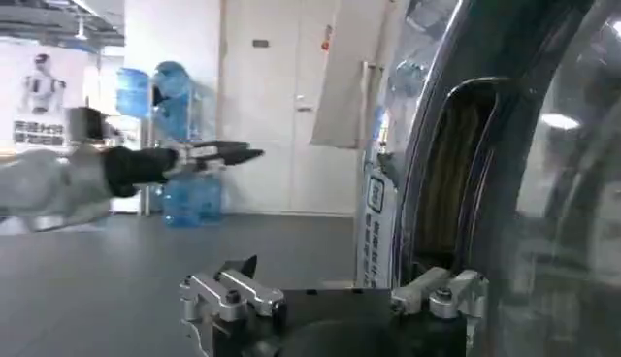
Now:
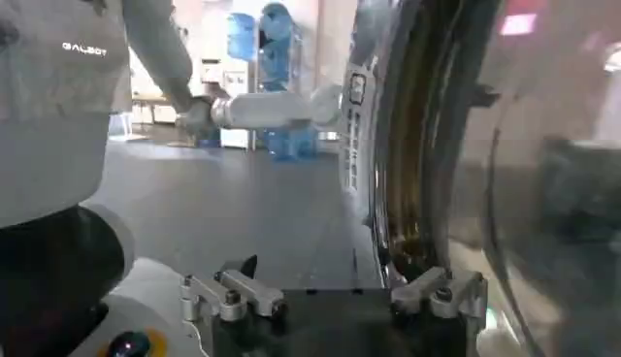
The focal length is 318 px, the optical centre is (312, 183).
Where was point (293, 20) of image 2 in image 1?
[191, 79]
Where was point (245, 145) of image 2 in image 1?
[137, 209]
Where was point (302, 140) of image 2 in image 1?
[203, 202]
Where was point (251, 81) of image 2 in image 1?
[144, 139]
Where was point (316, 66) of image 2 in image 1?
[218, 126]
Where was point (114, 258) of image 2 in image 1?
out of view
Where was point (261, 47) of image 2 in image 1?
[155, 104]
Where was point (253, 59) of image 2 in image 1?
[146, 117]
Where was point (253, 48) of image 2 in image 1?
[147, 106]
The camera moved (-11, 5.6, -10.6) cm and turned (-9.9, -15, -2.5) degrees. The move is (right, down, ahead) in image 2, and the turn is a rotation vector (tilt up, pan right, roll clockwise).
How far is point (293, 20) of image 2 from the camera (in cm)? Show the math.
Match in image 1: (191, 79)
Lens distortion: small
Without the rotation = (191, 79) rotated by (9.9, 15, 2.5) degrees = (280, 19)
Parallax in x = 280 − 293 = -13 px
Pixels from centre = 280 − 312 = -32 px
Depth = (focal length × move right − pixels from centre × move ahead) / parallax = (318 × (-11) − (-32) × (-10.6)) / (-13) = (-3498 − 339.2) / (-13) = -3837.2 / (-13) = 295.2 cm
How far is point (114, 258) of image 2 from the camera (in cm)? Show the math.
Match in image 1: out of view, so can't triangulate
Depth by eye ≈ 42.7 cm
